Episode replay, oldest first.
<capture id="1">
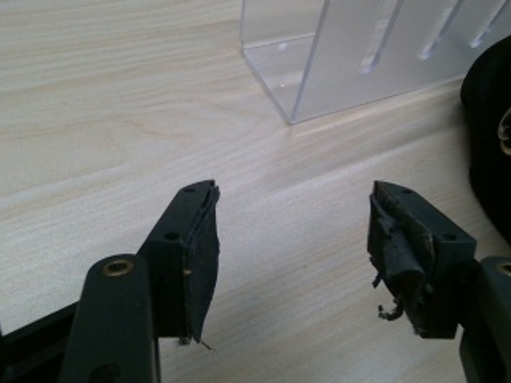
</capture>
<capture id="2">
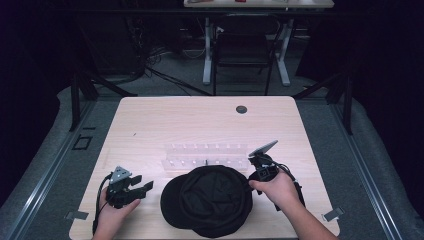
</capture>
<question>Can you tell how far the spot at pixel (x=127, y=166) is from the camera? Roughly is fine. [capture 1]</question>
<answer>Around 0.16 m</answer>
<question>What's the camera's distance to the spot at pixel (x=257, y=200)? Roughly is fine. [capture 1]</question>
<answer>Around 0.16 m</answer>
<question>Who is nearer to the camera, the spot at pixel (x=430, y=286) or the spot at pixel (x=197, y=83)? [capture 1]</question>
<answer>The spot at pixel (x=430, y=286)</answer>
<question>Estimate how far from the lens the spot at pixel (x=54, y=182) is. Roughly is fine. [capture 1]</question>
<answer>Around 0.15 m</answer>
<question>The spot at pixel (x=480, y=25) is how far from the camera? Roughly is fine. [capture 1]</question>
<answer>Around 0.18 m</answer>
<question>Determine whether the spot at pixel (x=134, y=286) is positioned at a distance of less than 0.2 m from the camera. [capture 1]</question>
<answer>Yes</answer>
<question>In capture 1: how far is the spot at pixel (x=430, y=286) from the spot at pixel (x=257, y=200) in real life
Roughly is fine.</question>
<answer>Around 0.09 m</answer>
